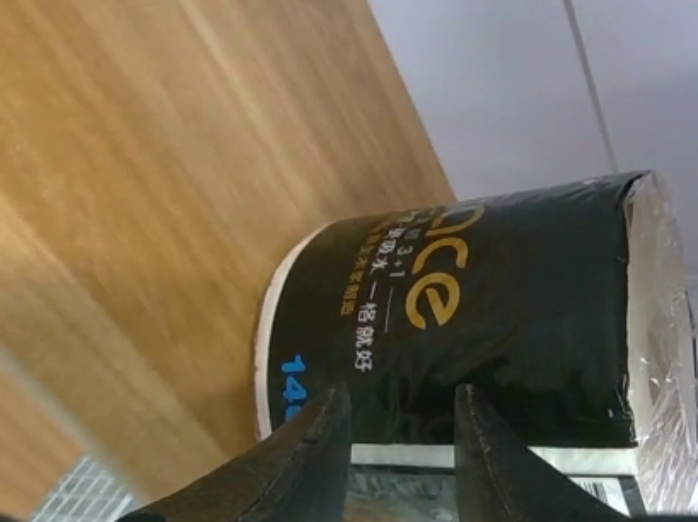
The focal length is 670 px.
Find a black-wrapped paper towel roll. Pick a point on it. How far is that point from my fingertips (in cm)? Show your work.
Where the fingertips would meet: at (400, 400), depth ≈ 14.9 cm
Black-wrapped paper towel roll: at (541, 295), depth ≈ 15.4 cm
Ahead = object depth - fingertip depth = 15.4 - 14.9 = 0.5 cm
Right of the fingertips ≈ 3.2 cm
Down from the fingertips ≈ -2.3 cm
Distance = √(ahead² + right² + down²) = √(0.5² + 3.2² + (-2.3)²) = 4.0 cm
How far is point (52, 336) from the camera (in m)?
0.145
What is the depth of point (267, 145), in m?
0.207
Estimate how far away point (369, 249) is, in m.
0.188
